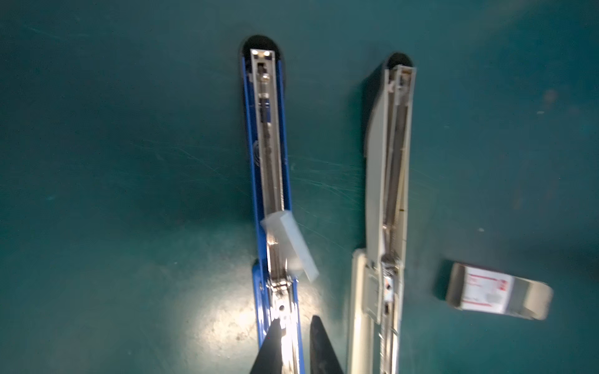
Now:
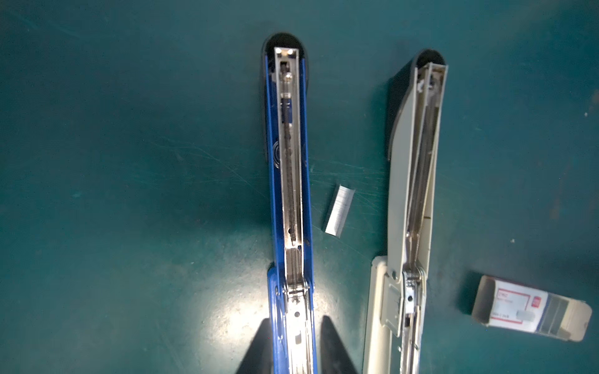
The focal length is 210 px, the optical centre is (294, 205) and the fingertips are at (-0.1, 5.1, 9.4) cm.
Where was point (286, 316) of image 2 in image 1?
[271, 310]
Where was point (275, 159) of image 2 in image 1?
[256, 158]
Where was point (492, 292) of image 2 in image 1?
[463, 277]
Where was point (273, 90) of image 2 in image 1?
[251, 91]
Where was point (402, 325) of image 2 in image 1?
[381, 312]
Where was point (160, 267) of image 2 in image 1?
[142, 269]
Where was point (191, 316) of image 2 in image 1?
[176, 316]
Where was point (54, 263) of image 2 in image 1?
[31, 269]
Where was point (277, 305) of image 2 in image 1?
[262, 300]
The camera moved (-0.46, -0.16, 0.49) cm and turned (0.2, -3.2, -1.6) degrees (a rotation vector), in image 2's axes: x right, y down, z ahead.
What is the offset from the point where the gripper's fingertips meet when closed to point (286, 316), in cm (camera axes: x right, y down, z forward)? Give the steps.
Same point in image 1: (271, 310)
Lens distortion: small
Without the rotation = (271, 310) rotated by (-0.2, 3.2, 1.6) degrees = (280, 310)
Disparity in x = 280 - 286 = -6 px, too small to triangulate
Estimated depth ≈ 13.6 cm
Right of the camera ≈ -0.5 cm
Down from the camera ≈ 6.6 cm
From the fingertips = (right, down, depth) - fingertips = (-0.5, 6.6, 13.6) - (-0.1, 5.1, 9.4) = (-0.4, 1.5, 4.2) cm
If I closed now, would that point be between the fingertips? no
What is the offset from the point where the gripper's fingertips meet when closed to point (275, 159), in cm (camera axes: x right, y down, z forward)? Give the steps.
Same point in image 1: (256, 158)
Lens distortion: small
Without the rotation = (256, 158) rotated by (-0.2, 3.2, 1.6) degrees = (269, 158)
Disparity in x = 269 - 275 = -6 px, too small to triangulate
Estimated depth ≈ 13.5 cm
Right of the camera ≈ -1.2 cm
Down from the camera ≈ -2.8 cm
From the fingertips = (right, down, depth) - fingertips = (-1.2, -2.8, 13.5) - (-0.1, 5.1, 9.4) = (-1.1, -7.9, 4.1) cm
If I closed now, would that point be between the fingertips? no
